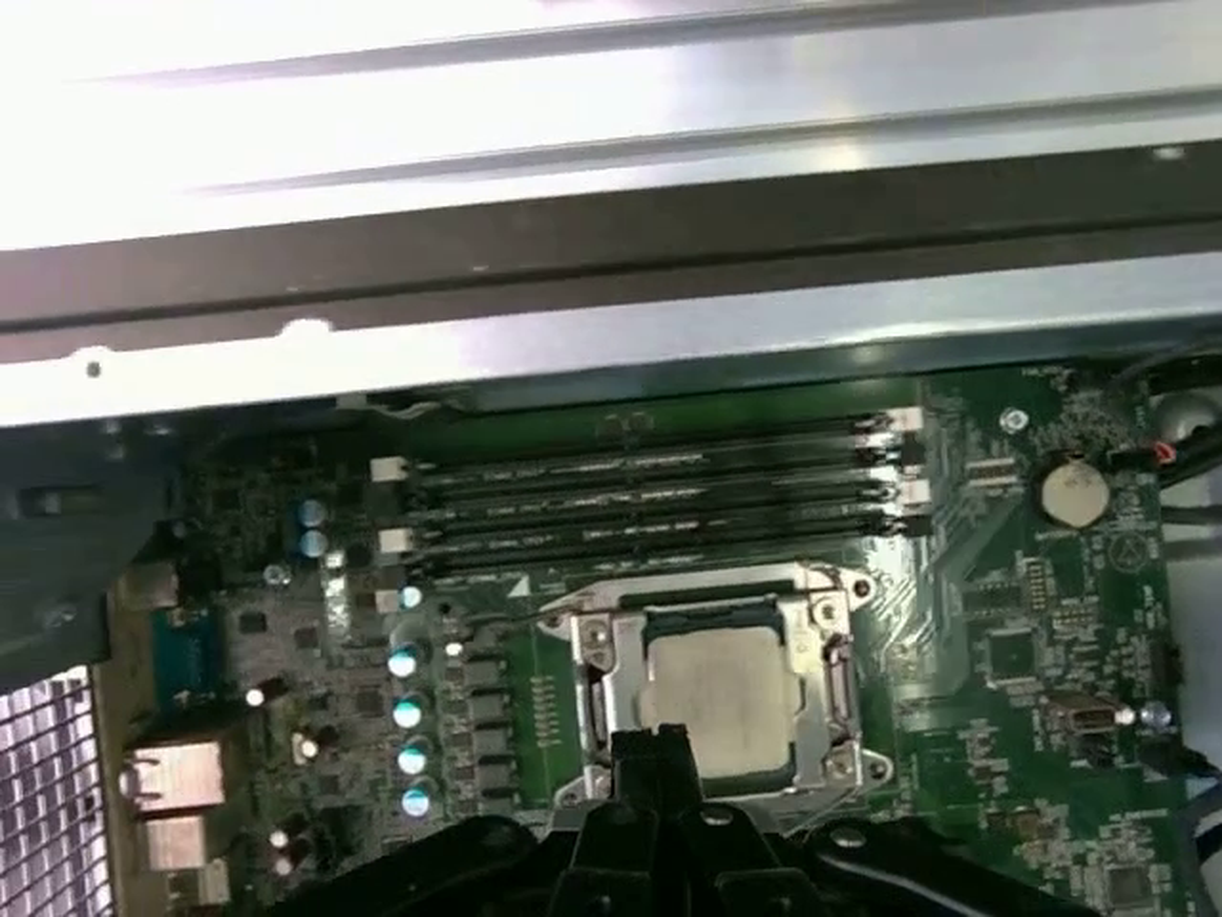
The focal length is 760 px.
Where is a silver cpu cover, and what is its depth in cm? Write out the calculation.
Location: (736, 654)
Opposite edges: (579, 709), (855, 683)
Apparent size = sqrt((855 - 579)^2 + (709 - 683)^2) = 277 px
Actual size: about 8.2 cm
Distance = focal length * actual size / apparent size = 760 * 8.2 / 277 = 22.5 cm
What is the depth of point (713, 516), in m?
0.23
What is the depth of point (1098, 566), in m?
0.23
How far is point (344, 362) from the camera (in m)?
0.08
